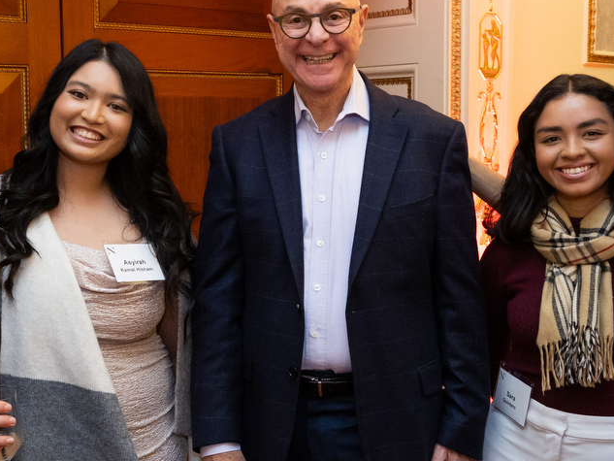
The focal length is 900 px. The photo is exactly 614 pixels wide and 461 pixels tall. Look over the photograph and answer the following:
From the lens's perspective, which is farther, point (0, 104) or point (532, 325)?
point (0, 104)

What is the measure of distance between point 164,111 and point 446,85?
0.96 m

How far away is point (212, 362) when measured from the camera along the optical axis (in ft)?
6.23

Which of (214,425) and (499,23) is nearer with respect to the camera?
(214,425)

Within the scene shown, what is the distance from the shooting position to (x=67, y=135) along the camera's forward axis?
73.4 inches

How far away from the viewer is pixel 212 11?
3183 mm

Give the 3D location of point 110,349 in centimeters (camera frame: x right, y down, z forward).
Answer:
(-40, 24, 184)

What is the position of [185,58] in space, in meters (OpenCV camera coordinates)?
(-0.41, -0.58, 3.12)

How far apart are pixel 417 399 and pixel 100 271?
27.4 inches

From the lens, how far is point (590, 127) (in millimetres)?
1804

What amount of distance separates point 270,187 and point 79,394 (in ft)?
1.85

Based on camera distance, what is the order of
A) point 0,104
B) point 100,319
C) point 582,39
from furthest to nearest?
point 582,39
point 0,104
point 100,319

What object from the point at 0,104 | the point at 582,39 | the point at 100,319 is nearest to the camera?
the point at 100,319

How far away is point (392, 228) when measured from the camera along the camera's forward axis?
1829 millimetres

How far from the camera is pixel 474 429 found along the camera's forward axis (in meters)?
1.86

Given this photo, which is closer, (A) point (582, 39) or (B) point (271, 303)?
(B) point (271, 303)

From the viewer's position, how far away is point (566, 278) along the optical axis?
1814 mm

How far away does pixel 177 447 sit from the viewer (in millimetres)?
1945

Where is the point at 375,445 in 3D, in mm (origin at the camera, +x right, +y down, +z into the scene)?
(143, 444, 1835)

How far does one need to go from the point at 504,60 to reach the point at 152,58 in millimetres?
1228

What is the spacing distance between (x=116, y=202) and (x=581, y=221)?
3.27 ft

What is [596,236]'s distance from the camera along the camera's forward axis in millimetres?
1789

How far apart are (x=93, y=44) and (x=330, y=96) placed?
0.50 meters
